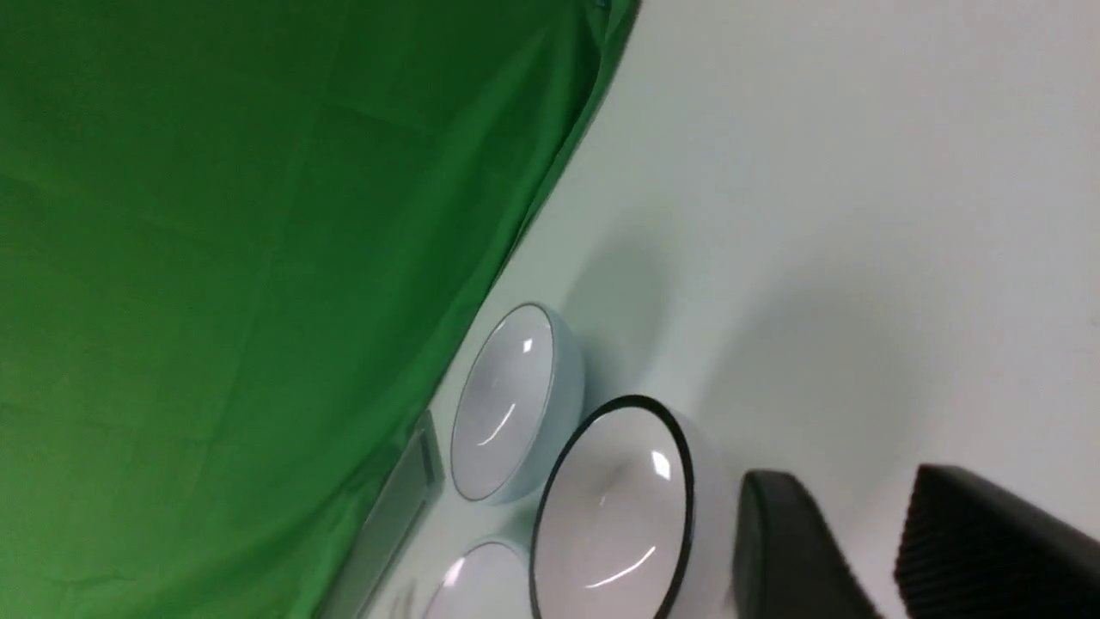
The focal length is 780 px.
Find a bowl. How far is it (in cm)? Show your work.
Location: (521, 401)
Endpoints: (479, 501), (558, 316)
Apparent size = sqrt((558 - 479)^2 + (501 - 316)^2) = 201 px
Actual size ≈ 12.5 cm
Depth = focal length * actual size / apparent size = 780 * 12.5 / 201 = 48.5 cm
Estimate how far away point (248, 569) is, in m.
0.768
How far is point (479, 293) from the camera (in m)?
0.689
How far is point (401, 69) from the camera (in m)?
0.597
